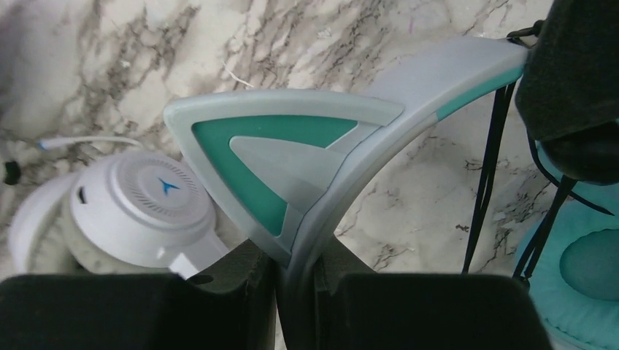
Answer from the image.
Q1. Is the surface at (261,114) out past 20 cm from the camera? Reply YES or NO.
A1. NO

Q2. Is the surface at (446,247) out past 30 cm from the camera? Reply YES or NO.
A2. NO

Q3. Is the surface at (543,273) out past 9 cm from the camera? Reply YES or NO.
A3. YES

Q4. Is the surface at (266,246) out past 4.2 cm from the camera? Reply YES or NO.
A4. YES

